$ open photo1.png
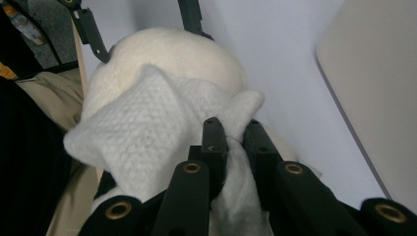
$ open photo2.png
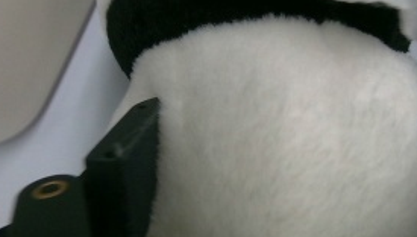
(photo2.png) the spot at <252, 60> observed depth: 0.083 m
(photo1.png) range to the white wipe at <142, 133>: 0.110 m
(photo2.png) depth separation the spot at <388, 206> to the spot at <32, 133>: 0.146 m
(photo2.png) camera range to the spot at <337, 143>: 0.075 m
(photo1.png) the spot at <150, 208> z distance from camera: 0.063 m
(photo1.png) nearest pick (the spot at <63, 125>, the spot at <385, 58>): the spot at <385, 58>
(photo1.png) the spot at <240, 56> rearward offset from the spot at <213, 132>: 0.185 m
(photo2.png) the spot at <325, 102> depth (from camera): 0.076 m
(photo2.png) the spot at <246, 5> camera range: 0.102 m
